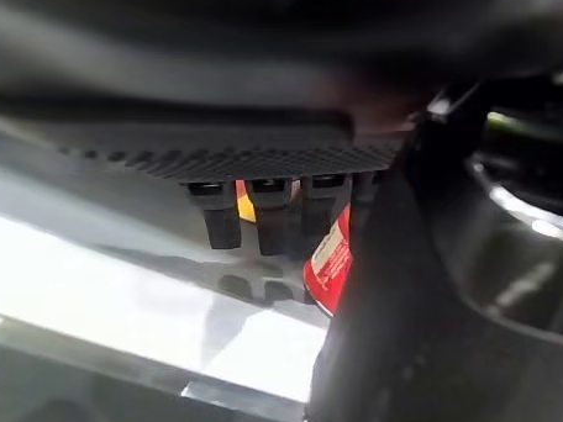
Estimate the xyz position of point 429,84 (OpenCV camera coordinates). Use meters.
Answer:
(0.022, -0.019, 0.055)

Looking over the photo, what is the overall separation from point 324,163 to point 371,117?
0.081 ft

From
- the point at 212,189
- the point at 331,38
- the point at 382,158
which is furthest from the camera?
the point at 212,189

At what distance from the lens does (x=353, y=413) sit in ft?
0.24

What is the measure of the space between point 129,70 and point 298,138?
29 millimetres

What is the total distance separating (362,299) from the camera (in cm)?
7.0

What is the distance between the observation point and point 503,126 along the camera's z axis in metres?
0.06

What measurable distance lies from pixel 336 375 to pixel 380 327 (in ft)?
0.06

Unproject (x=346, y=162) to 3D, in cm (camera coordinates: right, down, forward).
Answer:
(1.5, -1.1, 8.4)

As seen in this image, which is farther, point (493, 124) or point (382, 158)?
point (382, 158)

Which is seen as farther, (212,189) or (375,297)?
(212,189)

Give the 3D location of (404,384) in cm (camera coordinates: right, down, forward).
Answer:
(2.1, 2.9, 6.3)

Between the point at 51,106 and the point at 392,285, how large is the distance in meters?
0.06

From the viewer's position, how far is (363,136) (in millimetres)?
66

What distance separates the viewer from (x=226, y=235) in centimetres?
14.7

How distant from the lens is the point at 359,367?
7.0cm

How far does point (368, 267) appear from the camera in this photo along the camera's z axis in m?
0.07

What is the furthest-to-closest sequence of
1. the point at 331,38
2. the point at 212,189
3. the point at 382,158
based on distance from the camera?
the point at 212,189, the point at 382,158, the point at 331,38

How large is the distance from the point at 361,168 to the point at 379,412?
0.05m

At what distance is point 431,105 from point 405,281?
2.9 cm

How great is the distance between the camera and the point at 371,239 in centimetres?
6.9

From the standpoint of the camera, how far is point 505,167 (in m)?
0.06

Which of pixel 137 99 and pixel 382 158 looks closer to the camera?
pixel 137 99
